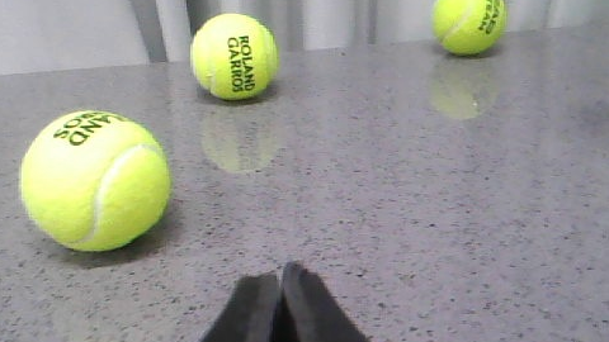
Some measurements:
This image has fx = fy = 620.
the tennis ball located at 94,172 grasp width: 0.067 meters
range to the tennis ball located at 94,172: 0.276 meters
